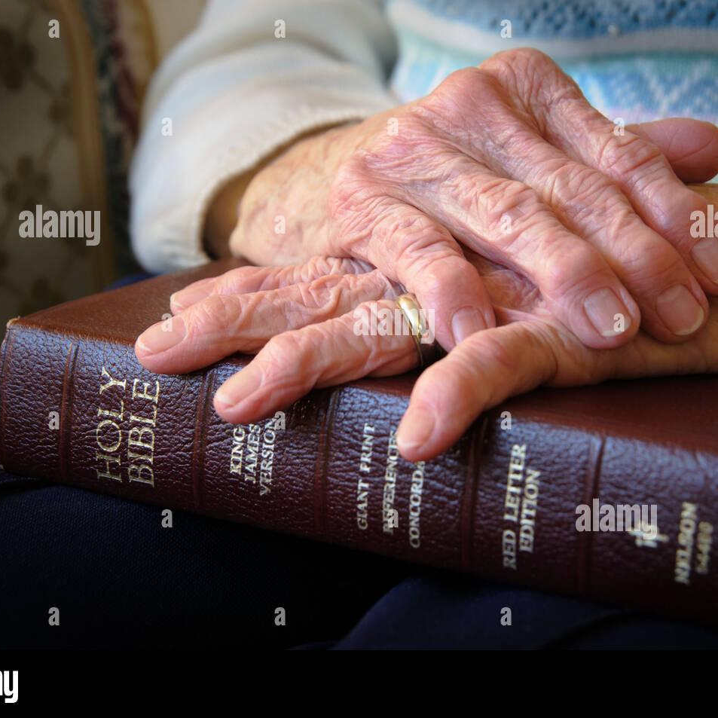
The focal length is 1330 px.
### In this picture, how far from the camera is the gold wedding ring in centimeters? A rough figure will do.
about 37 cm

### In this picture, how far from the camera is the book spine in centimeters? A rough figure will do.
about 35 cm

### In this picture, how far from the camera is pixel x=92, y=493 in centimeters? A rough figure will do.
about 41 cm

